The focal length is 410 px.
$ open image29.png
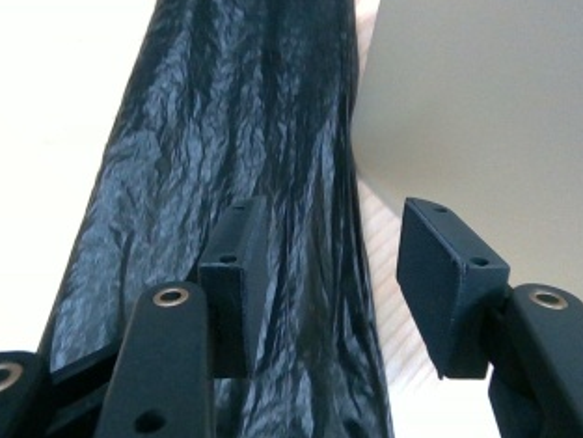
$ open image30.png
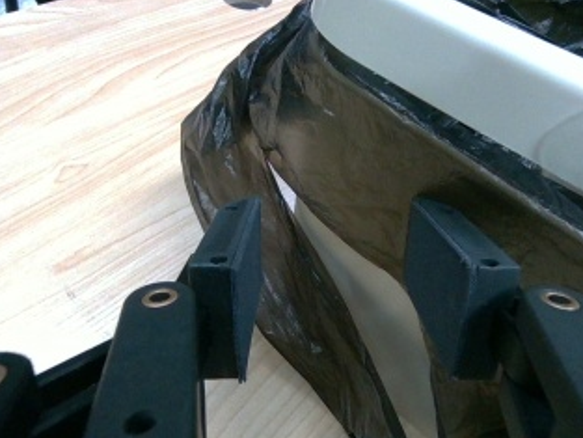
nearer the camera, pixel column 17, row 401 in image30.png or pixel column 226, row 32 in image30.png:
Pixel column 17, row 401 in image30.png.
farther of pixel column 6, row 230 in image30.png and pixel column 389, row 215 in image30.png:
Pixel column 6, row 230 in image30.png.
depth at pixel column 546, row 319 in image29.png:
6 cm.
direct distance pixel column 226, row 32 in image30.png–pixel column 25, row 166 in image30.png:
20 cm.
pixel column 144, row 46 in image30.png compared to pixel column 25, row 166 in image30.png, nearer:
Pixel column 25, row 166 in image30.png.
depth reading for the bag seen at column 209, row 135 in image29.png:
19 cm.
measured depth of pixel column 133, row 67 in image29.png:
20 cm.
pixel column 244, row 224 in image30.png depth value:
9 cm.
